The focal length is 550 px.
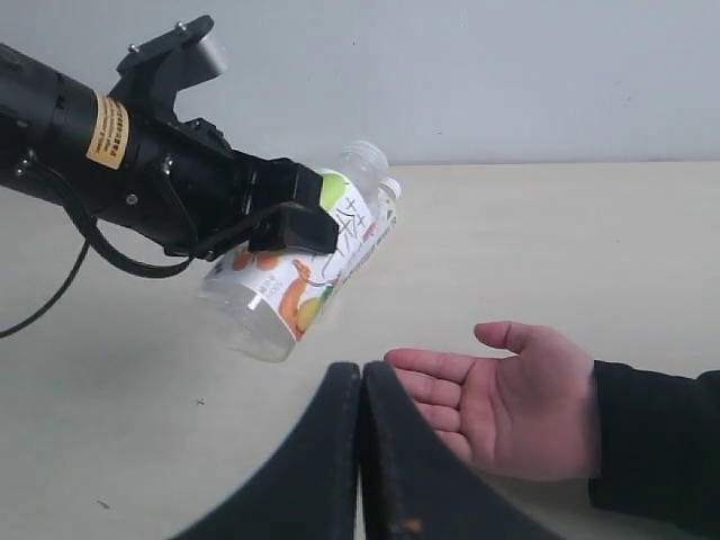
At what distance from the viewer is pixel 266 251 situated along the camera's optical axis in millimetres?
325

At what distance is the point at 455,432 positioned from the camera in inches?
13.77

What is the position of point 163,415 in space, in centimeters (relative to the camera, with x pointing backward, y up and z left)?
(-49.8, -14.8, 17.4)

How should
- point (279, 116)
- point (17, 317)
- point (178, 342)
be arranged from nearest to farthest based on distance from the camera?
point (178, 342)
point (17, 317)
point (279, 116)

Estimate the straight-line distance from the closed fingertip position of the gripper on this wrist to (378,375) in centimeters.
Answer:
1.5

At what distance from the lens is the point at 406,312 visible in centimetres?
53.7

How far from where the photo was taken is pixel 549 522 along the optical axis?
381 mm

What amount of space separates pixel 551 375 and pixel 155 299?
1.442 ft

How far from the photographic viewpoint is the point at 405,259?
23.21 inches

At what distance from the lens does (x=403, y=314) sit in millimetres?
535

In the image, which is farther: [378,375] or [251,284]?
[251,284]

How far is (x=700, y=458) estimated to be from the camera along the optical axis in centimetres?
28.8

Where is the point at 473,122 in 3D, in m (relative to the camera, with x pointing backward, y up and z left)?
(-0.654, 0.151, -0.135)

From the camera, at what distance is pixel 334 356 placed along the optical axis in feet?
1.68

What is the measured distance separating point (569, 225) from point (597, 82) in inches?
6.01

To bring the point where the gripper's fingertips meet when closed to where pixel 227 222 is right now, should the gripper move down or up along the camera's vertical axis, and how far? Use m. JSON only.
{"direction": "up", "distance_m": 0.048}

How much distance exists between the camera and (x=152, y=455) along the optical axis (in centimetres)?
47.1

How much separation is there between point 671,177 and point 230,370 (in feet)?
1.67

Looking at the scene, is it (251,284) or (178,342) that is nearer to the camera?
(251,284)

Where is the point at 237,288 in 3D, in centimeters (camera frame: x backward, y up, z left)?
(-31.6, -2.2, 6.9)

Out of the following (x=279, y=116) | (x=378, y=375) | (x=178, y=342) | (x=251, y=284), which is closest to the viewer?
(x=378, y=375)

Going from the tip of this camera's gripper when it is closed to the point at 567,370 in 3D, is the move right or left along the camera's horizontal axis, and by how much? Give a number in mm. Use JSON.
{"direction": "right", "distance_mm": 122}

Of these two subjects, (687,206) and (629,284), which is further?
(687,206)

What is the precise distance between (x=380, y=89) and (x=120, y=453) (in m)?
0.46

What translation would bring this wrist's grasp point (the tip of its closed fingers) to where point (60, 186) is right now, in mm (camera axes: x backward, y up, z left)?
(-133, 61, 134)

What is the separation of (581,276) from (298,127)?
39.0 cm

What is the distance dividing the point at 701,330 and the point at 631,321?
2.08 inches
